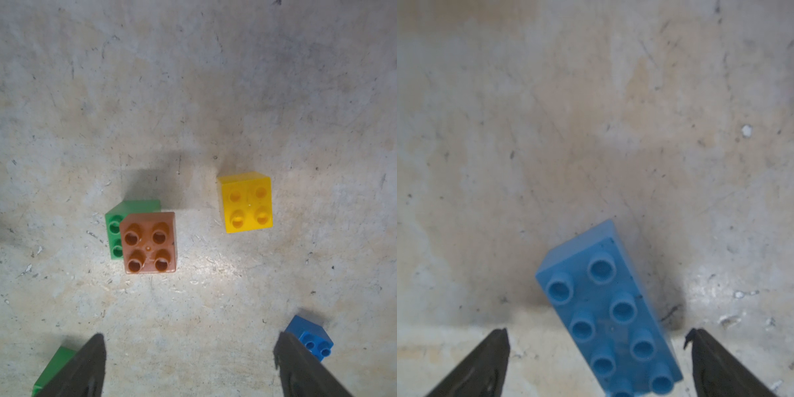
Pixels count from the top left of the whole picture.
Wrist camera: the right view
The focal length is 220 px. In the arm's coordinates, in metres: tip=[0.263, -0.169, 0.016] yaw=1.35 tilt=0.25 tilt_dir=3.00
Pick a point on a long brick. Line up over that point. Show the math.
Long brick: at (610, 320)
Spot straight below the gripper: (590, 333)
Gap right in the picture ≈ 0.007 m
Gap up in the picture ≈ 0.017 m
Picture right, in the arm's axes = (cos(yaw), sin(yaw)) = (cos(1.35), sin(1.35)) = (0.219, 0.976)
Picture up, in the arm's axes = (-sin(yaw), cos(yaw)) = (-0.976, 0.219)
Move = gap right × picture right + gap up × picture up = 0.007 × (0.219, 0.976) + 0.017 × (-0.976, 0.219) = (-0.015, 0.011) m
Target = tip + move = (0.263, -0.169) + (-0.015, 0.011) = (0.248, -0.158) m
Distance to move = √((-0.015)² + 0.011²) = 0.019 m
Already lined up (within 0.02 m)? 0.019 < 0.02, so yes
